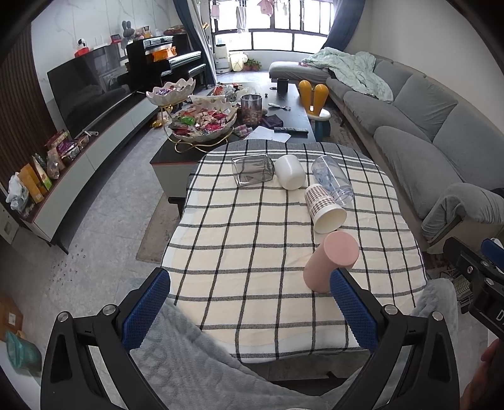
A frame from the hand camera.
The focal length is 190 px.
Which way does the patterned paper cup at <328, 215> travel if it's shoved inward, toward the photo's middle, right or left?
Left.
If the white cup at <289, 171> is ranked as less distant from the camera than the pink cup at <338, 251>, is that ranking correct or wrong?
Wrong.
